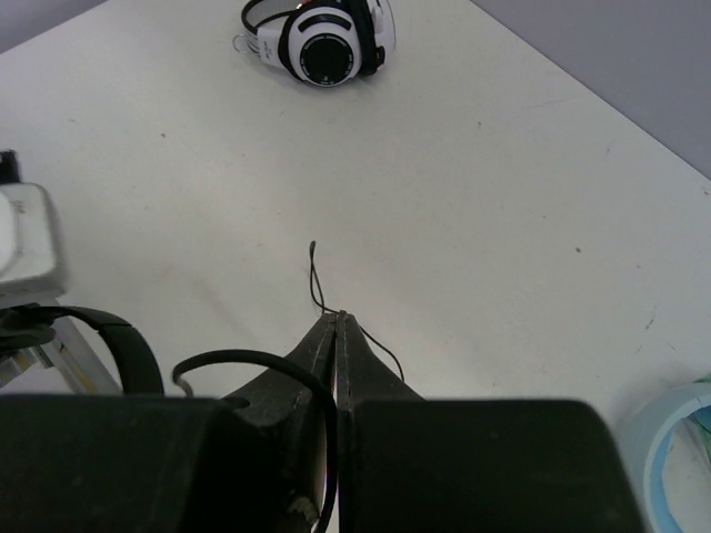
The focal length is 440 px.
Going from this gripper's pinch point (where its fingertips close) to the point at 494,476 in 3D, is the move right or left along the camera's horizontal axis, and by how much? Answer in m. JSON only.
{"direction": "right", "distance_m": 0.016}

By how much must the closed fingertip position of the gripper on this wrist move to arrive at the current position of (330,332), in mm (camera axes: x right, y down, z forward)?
(-1, 0, -28)

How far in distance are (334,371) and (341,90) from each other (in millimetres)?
557

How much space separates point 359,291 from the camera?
48.5cm

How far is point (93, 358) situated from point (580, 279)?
543 millimetres

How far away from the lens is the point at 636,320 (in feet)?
1.607

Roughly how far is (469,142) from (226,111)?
1.049 ft

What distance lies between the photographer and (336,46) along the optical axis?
51.9 cm

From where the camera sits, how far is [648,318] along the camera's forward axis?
1.613 feet

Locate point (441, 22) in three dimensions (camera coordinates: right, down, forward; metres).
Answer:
(0.127, -0.373, 0.642)

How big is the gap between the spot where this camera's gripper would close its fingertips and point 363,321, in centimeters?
32.6

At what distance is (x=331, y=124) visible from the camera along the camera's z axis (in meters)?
0.565

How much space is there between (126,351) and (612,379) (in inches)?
18.41

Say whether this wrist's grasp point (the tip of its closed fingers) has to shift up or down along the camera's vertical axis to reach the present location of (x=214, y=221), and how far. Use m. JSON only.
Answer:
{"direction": "up", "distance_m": 0.077}

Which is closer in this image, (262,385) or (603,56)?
(262,385)

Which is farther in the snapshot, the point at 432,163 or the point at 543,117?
the point at 543,117

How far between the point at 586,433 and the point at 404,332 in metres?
0.443

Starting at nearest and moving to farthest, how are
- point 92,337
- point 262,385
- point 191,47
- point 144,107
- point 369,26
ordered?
point 262,385 → point 92,337 → point 369,26 → point 144,107 → point 191,47

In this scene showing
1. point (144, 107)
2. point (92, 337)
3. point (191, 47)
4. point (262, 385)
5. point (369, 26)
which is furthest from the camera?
point (191, 47)

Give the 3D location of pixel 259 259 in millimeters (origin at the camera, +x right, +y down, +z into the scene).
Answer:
(-109, -16, 493)

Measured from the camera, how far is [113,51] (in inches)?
23.28

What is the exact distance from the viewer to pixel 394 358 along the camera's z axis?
456mm

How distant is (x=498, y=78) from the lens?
0.608 m

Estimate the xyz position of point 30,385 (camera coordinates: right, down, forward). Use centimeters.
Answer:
(-32.7, 11.3, 43.2)

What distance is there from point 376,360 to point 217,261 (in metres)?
0.424

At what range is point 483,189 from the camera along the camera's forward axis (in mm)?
542

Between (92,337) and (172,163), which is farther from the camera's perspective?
(172,163)
